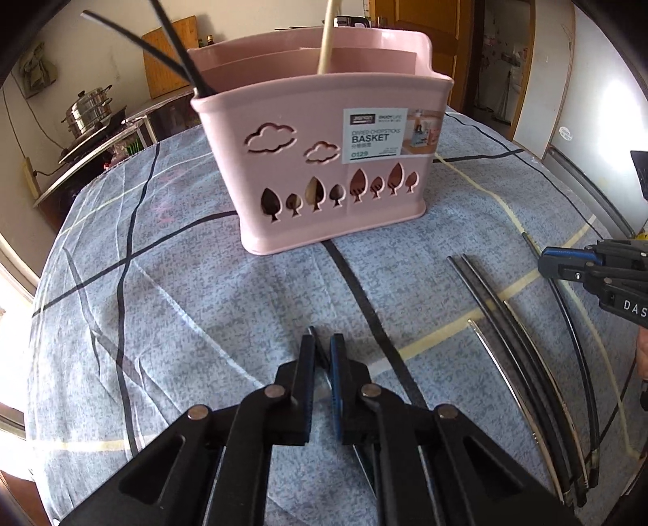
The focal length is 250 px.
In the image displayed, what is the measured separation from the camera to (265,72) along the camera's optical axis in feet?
0.347

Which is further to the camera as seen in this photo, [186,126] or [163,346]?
[186,126]

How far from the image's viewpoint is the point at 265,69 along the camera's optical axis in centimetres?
10.5

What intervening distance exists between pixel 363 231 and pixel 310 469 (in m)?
0.151

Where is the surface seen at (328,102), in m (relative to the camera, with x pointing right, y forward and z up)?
(0.004, 0.098, 0.084)

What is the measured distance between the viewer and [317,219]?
0.533 ft

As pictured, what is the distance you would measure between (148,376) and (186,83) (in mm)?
1433

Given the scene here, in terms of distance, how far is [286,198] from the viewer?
144mm

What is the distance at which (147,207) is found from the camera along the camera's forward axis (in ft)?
0.698

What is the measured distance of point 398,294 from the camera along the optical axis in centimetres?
14.2

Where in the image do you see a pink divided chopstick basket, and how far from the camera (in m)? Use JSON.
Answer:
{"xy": [324, 170], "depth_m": 0.133}

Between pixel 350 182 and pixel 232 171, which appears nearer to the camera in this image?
pixel 232 171

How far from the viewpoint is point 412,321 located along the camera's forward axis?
132 millimetres

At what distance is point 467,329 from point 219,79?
20.5cm

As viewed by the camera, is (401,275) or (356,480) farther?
(401,275)

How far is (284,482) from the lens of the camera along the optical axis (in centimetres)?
8.7

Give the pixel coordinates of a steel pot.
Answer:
[87,113]

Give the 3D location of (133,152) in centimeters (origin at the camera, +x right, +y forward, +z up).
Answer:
(-83.4, 76.7, 55.9)

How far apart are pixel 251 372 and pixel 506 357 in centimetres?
14.7

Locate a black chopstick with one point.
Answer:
[318, 348]
